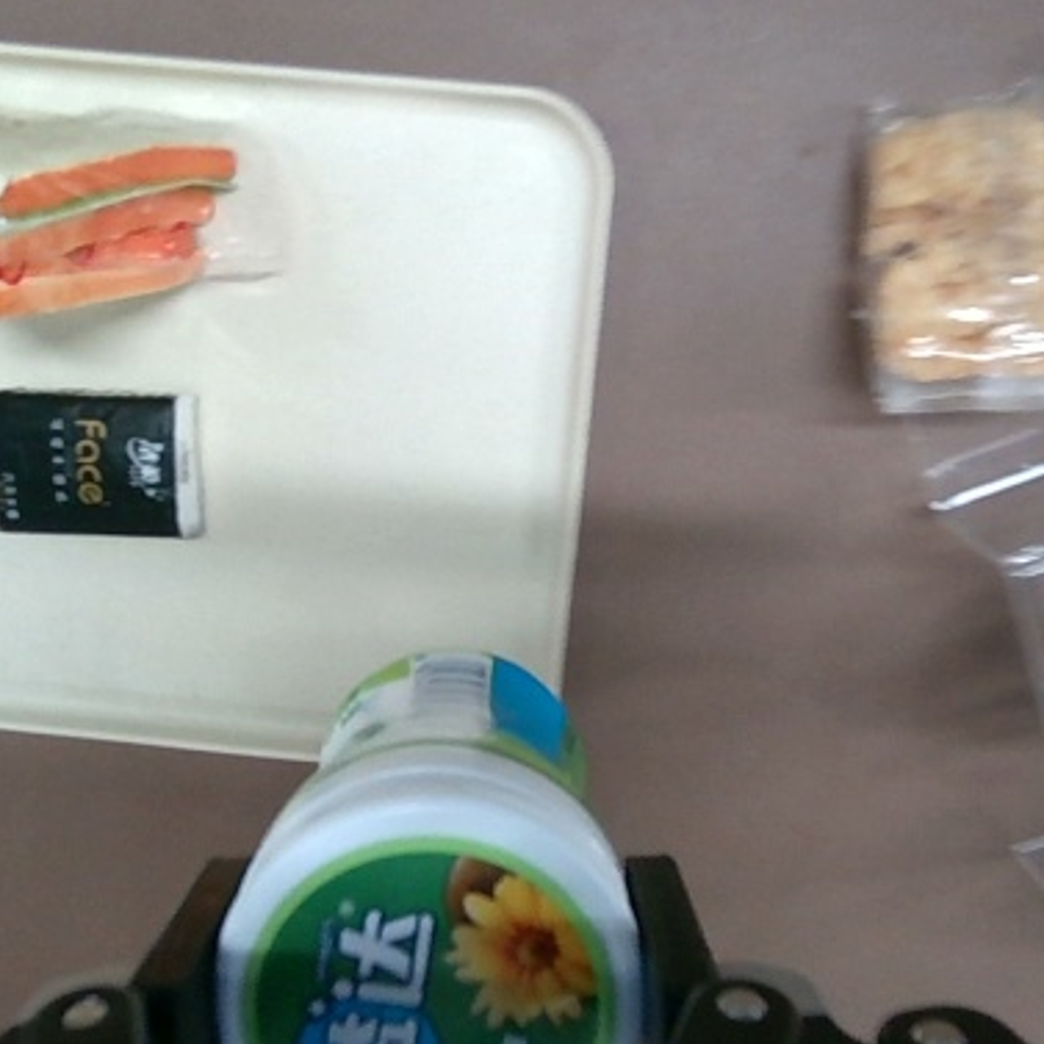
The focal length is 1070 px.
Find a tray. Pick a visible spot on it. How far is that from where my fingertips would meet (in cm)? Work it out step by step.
Where the fingertips would meet: at (449, 897), depth: about 15.5 cm
Tray: at (389, 391), depth: about 41.5 cm
Ahead = object depth - fingertip depth = 41.5 - 15.5 = 26.0 cm
Right of the fingertips: about -4.0 cm
Down from the fingertips: about -10.7 cm
Distance = sqrt(ahead^2 + right^2 + down^2) = sqrt(26.0^2 + (-4.0)^2 + (-10.7)^2) = 28.4 cm
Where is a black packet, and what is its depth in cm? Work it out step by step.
Position in the image: (90, 461)
Edge pixels: (94, 394), (94, 533)
Apparent span = 533 - 394 = 139 px
Physical span: about 5.2 cm
Depth = focal length * physical span / apparent span = 1070 * 5.2 / 139 = 40.0 cm
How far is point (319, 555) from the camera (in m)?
0.430
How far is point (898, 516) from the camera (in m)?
0.419
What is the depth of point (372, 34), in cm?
38.9
